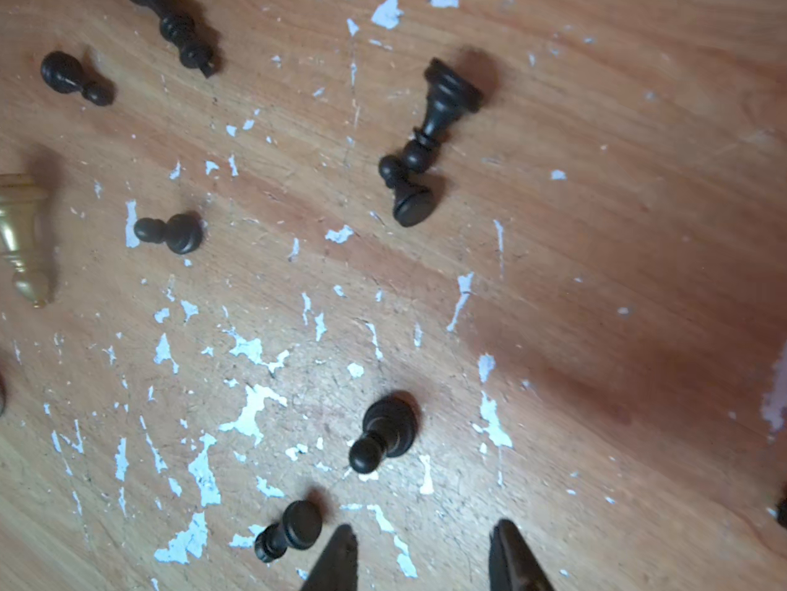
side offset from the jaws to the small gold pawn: 18 centimeters to the left
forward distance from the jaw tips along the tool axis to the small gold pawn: 12 centimeters
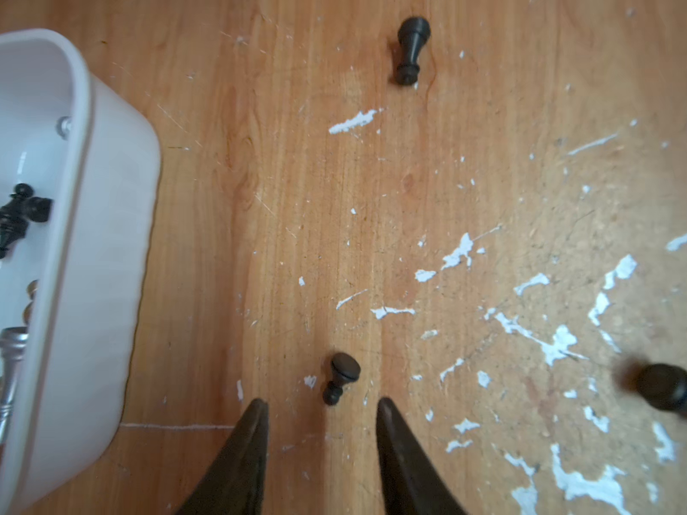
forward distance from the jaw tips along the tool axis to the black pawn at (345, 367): 4 centimeters
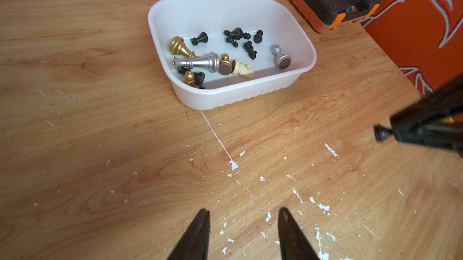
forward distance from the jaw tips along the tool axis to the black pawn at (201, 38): 27 centimeters
